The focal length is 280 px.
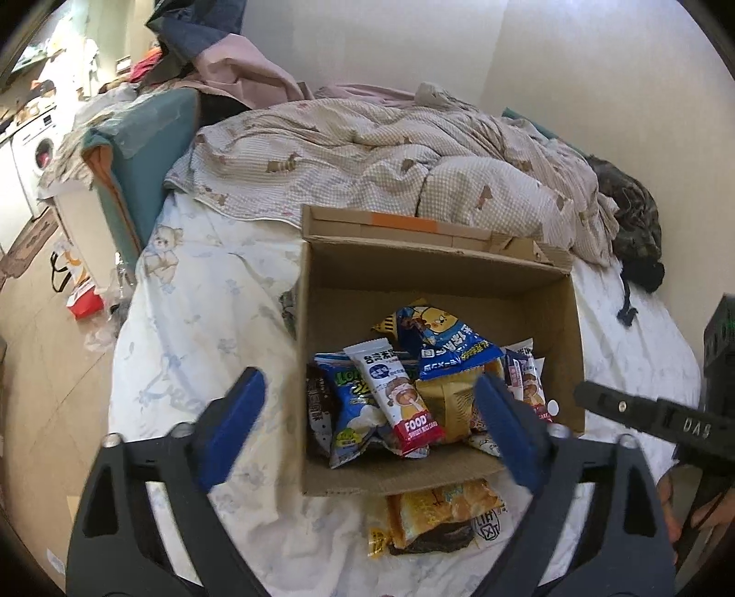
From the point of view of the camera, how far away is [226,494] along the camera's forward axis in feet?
0.614

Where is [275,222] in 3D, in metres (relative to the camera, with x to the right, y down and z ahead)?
(-0.161, -0.124, 0.456)

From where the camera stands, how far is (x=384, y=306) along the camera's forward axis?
0.307 metres

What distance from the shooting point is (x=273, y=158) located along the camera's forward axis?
1.680 ft

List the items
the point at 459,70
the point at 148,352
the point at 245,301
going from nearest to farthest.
the point at 148,352 → the point at 245,301 → the point at 459,70

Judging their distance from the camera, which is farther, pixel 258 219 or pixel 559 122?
pixel 559 122

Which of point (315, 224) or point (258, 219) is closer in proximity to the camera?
point (315, 224)

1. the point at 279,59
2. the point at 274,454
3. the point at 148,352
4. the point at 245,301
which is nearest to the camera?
the point at 274,454

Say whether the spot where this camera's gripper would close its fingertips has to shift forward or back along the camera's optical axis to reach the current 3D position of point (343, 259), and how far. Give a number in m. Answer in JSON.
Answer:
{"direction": "forward", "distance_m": 0.101}

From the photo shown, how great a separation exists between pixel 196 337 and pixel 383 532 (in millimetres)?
296

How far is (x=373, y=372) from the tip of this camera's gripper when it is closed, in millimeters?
98

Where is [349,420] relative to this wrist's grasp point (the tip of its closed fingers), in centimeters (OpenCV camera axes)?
(-1.6, 6.5, 7.7)

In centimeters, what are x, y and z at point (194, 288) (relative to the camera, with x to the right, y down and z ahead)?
(-24.2, -0.8, 33.7)

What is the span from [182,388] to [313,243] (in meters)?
0.215

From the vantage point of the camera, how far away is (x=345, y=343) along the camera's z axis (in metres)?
0.287

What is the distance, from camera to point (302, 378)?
6.93 inches

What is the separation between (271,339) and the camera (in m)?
0.316

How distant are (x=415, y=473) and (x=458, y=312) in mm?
192

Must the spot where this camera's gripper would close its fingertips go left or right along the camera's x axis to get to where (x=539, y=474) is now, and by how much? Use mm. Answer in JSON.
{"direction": "right", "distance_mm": 47}

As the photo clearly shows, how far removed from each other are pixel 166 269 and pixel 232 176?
263 mm

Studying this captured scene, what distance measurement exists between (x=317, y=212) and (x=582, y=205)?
24.59 inches

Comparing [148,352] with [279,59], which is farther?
[279,59]

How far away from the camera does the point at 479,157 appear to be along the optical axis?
0.477m

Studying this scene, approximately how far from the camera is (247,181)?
1.663 feet

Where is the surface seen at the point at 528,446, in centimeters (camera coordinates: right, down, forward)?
(4.6, 4.4, 6.4)

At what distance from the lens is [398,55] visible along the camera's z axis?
113.7 centimetres

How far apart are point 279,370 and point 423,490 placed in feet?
0.629
